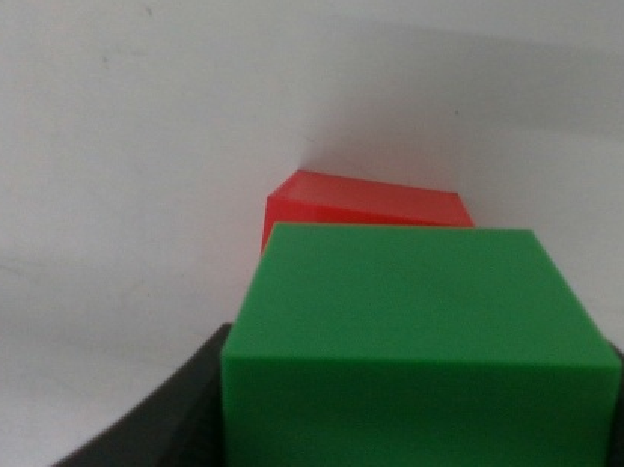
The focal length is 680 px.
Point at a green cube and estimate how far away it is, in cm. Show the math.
Pixel: (416, 354)
Endpoints: (225, 345), (608, 345)
Apparent span = 608 - 225 = 383 px
True span ~ 5.6 cm
Distance from the camera = focal length * true span / apparent span = 680 * 5.6 / 383 = 9.9 cm
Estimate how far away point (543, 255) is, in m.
0.140
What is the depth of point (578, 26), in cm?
19.6
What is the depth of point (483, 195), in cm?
20.6
